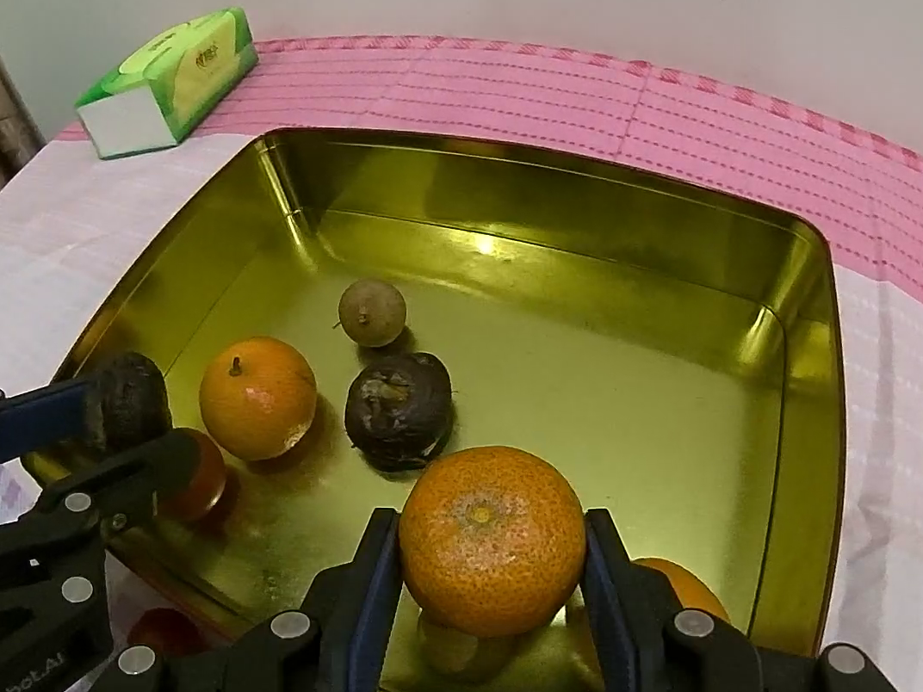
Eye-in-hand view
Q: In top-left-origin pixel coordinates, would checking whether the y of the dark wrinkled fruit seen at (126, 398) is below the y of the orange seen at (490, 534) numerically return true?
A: Yes.
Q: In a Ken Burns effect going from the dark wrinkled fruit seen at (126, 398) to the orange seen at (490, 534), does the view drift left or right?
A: Right.
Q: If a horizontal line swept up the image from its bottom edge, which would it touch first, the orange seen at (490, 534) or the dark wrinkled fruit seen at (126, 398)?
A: The orange.
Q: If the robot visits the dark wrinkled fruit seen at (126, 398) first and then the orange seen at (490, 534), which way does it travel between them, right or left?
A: Right.
